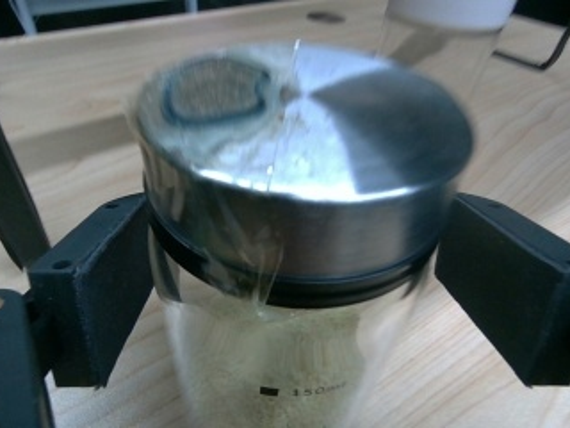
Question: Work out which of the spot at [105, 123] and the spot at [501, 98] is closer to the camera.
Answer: The spot at [105, 123]

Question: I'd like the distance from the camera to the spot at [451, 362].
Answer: About 5.9 inches

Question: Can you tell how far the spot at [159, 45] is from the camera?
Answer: About 15.1 inches

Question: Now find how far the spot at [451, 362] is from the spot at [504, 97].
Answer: About 11.2 inches

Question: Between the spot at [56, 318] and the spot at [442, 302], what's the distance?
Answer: About 6.1 inches

